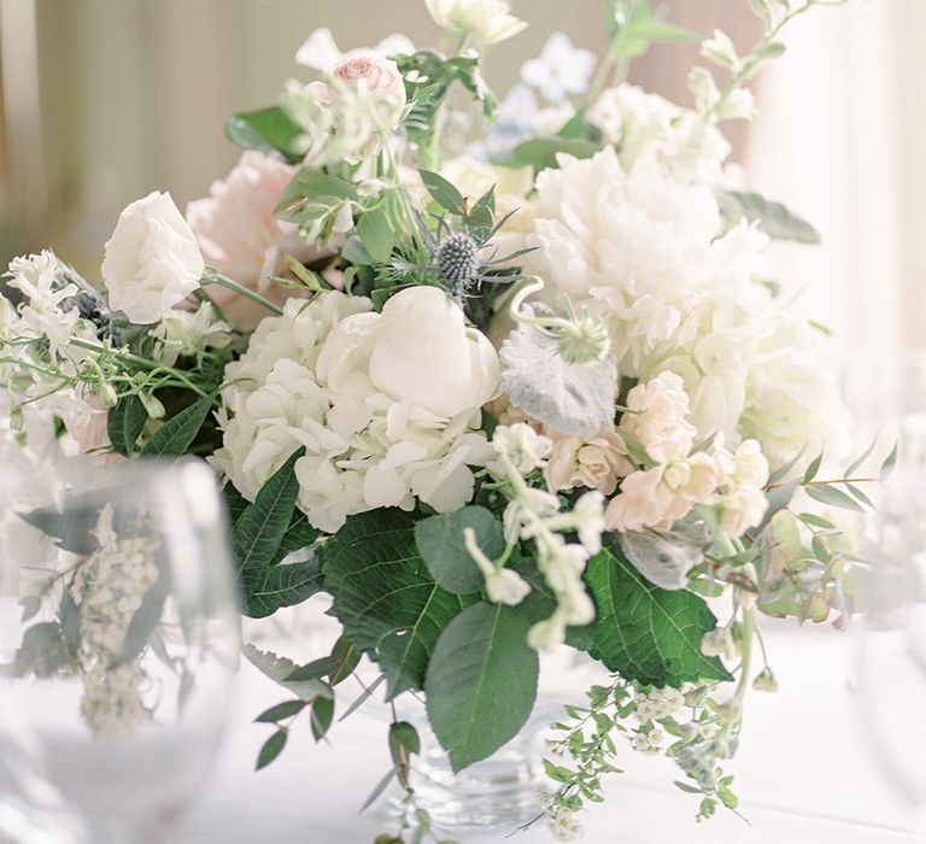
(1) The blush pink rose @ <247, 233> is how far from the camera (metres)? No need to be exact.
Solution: ~1.07 m
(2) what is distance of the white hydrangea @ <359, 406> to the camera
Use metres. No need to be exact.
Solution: ~0.89 m
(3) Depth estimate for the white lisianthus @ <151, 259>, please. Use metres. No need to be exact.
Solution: ~0.90 m
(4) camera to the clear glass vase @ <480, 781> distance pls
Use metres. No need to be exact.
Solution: ~0.99 m
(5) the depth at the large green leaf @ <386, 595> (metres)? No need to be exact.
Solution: ~0.88 m
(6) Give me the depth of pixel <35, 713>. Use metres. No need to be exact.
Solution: ~0.75 m
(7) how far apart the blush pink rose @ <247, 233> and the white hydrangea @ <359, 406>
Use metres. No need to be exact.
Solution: ~0.23 m
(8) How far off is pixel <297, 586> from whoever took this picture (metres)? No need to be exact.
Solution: ~0.90 m
